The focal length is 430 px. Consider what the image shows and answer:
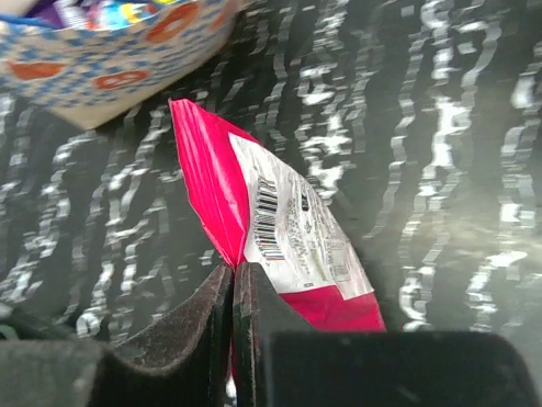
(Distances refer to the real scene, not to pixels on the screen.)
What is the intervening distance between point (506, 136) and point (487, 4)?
12.4cm

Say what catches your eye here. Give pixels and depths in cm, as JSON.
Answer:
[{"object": "large snack bag", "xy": [281, 230], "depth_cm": 17.8}]

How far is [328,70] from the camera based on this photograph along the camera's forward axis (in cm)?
43.8

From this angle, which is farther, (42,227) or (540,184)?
(42,227)

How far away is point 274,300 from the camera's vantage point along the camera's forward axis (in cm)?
10.3

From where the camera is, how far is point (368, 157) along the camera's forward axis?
1.324 ft

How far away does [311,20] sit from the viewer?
1.502 feet

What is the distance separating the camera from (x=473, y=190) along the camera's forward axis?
0.363m

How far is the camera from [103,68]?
1.155 feet

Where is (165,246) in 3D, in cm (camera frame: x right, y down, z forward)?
(-11.6, 4.7, 46.9)

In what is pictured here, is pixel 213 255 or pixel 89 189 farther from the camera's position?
pixel 89 189

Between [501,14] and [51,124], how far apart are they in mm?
541

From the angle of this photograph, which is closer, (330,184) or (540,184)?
(540,184)

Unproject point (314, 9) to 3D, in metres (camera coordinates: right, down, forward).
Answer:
(0.045, -0.202, 0.459)

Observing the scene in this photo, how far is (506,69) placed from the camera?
0.374m

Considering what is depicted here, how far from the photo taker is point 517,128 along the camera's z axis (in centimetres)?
36.1

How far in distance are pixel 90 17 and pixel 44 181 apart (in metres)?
0.242

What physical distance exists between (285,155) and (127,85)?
16.7 centimetres
